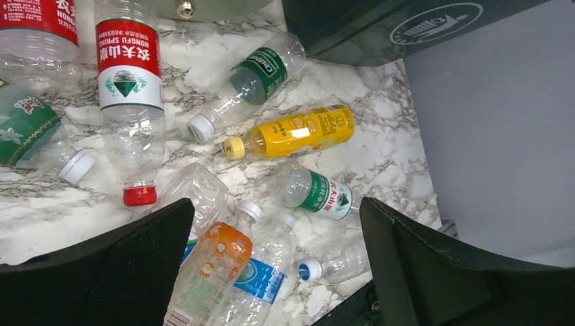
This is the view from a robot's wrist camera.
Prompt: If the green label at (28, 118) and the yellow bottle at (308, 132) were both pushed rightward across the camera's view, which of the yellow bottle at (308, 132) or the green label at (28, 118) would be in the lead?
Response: the yellow bottle

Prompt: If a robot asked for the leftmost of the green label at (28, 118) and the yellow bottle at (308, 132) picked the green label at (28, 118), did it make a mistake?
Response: no

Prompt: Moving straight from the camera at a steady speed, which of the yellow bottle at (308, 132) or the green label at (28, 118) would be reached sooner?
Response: the green label

